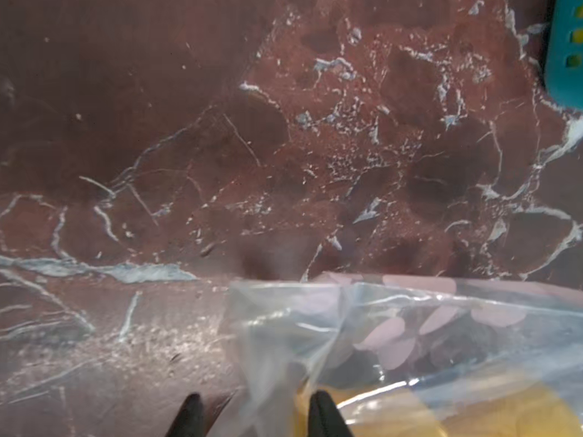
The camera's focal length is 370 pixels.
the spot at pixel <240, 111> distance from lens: 146 mm.
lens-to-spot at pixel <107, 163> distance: 130 mm.
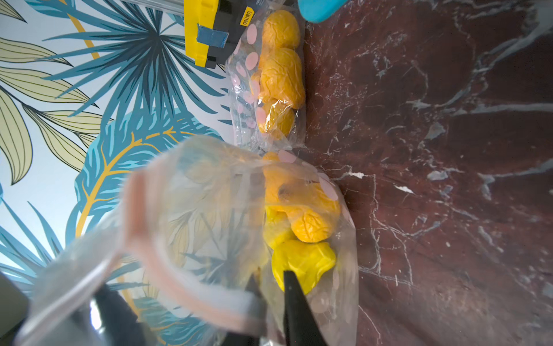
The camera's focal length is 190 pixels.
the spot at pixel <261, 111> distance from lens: 319 mm.
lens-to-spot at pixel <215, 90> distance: 637 mm.
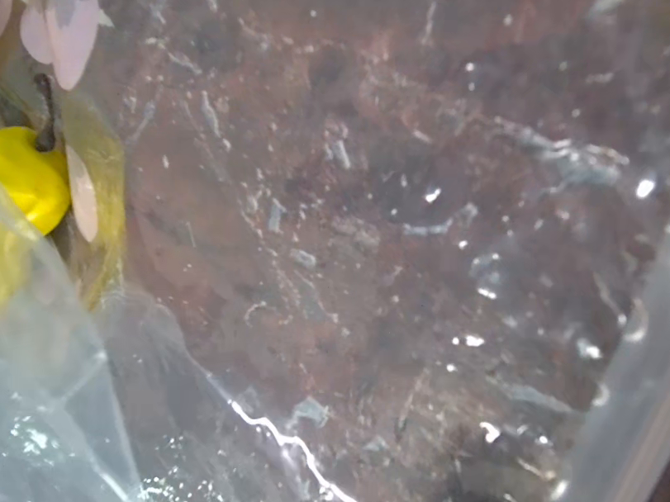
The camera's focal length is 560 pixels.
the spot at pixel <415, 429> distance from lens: 108 mm.
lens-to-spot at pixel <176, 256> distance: 159 mm.
